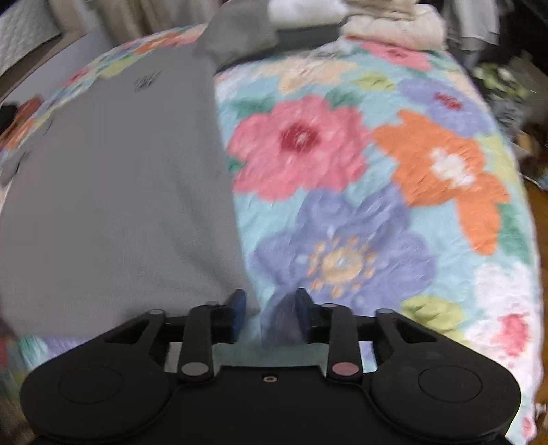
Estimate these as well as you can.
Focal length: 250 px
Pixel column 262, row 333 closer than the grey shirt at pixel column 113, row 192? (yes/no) Yes
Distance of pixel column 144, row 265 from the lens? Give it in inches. 8.1 inches
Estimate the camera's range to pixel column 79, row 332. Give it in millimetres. 177 millimetres
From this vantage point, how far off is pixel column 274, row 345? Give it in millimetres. 167 millimetres
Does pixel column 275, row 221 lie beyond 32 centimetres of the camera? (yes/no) No
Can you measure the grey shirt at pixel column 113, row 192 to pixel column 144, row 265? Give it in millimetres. 119 millimetres
